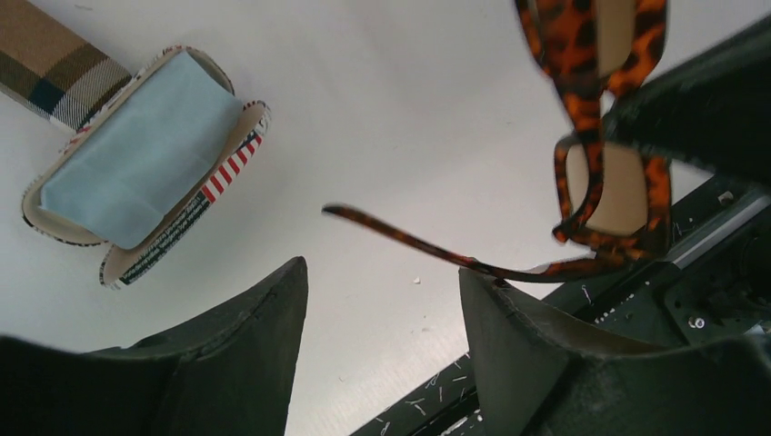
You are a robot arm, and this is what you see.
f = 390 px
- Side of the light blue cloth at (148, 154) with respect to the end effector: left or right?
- From what I can see, left.
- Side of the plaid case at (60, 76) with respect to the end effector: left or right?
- From what I can see, left.
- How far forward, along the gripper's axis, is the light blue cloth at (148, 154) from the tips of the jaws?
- Approx. 128 mm.
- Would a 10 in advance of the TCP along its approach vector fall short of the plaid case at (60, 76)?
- No
